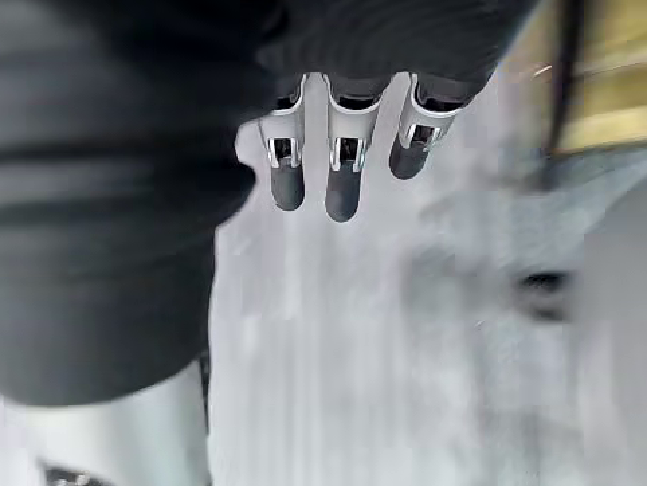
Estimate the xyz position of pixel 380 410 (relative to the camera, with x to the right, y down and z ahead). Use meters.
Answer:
(0.079, 0.230, 0.568)

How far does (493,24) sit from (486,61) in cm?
1.1

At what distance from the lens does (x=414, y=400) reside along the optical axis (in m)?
0.551

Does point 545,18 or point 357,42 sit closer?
point 357,42

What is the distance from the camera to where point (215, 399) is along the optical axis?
68.1 cm

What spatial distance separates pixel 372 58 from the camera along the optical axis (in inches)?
2.91

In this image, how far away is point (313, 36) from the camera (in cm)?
6.5

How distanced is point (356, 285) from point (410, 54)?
0.533 meters

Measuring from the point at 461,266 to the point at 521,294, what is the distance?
0.078 meters

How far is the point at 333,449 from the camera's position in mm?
591

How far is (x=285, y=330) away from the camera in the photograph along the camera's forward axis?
2.097ft

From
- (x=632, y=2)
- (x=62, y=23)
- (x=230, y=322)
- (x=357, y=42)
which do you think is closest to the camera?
(x=62, y=23)

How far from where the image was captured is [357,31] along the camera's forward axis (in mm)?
67

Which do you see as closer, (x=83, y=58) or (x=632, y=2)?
(x=83, y=58)

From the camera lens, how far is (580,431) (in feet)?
1.557

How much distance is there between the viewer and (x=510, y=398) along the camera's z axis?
50.6 cm

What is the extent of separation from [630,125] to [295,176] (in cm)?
40.4

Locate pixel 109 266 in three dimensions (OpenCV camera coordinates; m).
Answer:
(-0.026, 0.003, 0.049)

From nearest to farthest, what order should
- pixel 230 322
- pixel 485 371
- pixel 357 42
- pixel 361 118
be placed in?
pixel 357 42 < pixel 361 118 < pixel 485 371 < pixel 230 322

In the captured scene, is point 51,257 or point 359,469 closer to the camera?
point 51,257

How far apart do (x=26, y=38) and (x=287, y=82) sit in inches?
1.74

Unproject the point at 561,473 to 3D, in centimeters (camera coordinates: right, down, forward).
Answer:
(27.4, 26.5, 47.8)

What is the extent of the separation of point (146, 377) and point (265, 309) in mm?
611
